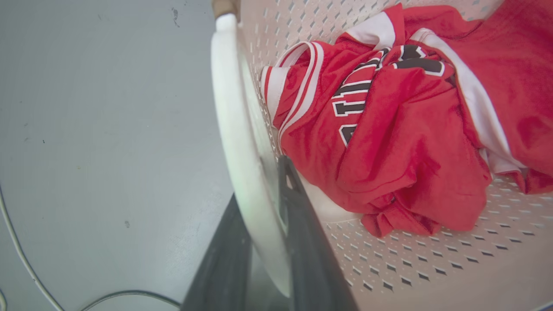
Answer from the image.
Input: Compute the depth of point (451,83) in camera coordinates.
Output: 20.2 cm or so.
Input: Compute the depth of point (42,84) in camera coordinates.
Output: 40.8 cm or so.
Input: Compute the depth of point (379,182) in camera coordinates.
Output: 19.8 cm or so.
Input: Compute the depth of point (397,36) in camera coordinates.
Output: 21.8 cm or so.
